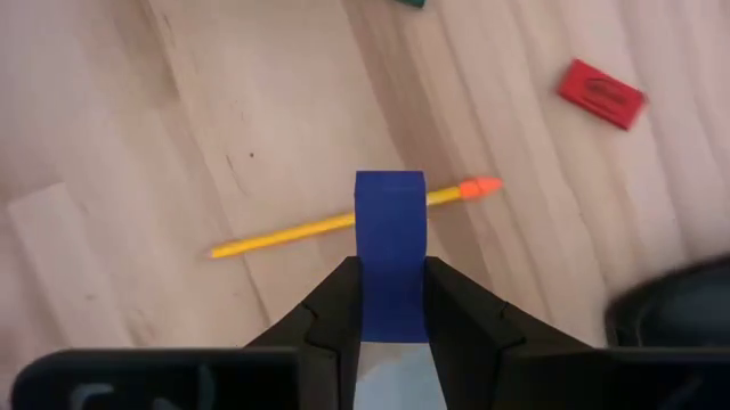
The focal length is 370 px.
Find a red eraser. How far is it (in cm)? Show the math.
Location: (601, 91)
Edge pixels: (562, 74), (639, 115)
Apparent size = √((639 - 562)² + (115 - 74)²) = 87 px
Real size ≈ 4.9 cm
Distance from the camera = focal length × real size / apparent size = 370 × 4.9 / 87 = 20.8 cm
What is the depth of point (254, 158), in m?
0.227
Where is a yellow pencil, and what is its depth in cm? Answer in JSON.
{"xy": [331, 227], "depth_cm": 22.5}
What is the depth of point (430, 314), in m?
0.096
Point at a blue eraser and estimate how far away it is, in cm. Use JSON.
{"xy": [389, 228], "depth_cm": 10.2}
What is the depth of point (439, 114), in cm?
21.9
